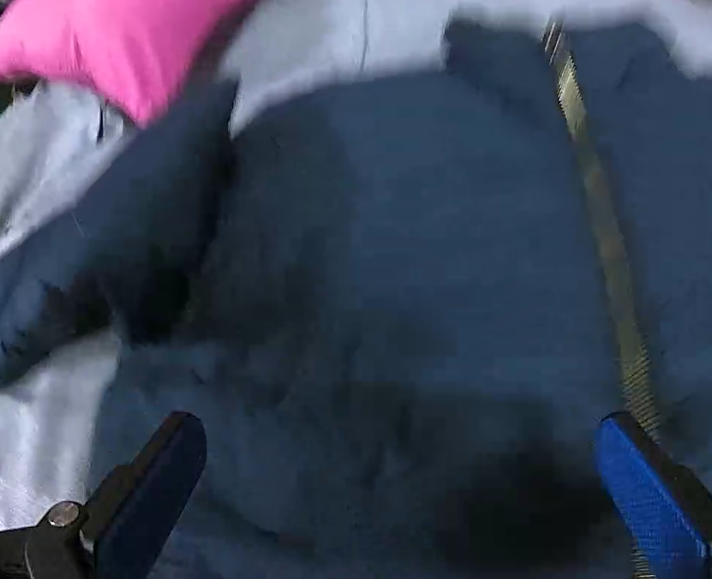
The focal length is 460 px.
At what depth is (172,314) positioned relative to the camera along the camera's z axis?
192 millimetres

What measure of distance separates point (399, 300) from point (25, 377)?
0.209m

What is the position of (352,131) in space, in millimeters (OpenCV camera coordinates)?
(-3, -86, 239)

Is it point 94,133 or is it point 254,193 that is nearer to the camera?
point 254,193

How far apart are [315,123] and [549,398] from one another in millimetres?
194

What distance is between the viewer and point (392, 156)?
22.3cm

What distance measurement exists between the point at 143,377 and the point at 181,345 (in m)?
0.021

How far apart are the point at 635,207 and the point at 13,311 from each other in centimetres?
28.1

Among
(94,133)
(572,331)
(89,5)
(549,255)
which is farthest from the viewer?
(94,133)

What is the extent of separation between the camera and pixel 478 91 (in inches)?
9.22

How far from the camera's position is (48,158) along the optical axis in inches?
15.47

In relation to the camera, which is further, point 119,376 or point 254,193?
point 254,193

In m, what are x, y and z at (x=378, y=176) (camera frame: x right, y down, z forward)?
(0.010, -0.055, 0.217)

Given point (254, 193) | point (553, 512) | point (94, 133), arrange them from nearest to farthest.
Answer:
point (553, 512) < point (254, 193) < point (94, 133)

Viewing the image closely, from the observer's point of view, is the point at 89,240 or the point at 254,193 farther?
the point at 254,193

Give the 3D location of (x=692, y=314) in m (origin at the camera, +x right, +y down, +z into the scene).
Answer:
(0.120, 0.009, 0.132)

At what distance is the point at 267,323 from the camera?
6.90 inches

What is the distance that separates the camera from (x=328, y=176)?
0.735 ft

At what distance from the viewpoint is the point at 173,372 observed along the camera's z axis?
0.166m

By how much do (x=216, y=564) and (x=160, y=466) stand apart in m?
0.053

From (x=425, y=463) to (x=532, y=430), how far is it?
3.3 cm

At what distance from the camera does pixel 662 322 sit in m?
0.135

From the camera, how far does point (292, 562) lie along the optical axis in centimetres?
11.2
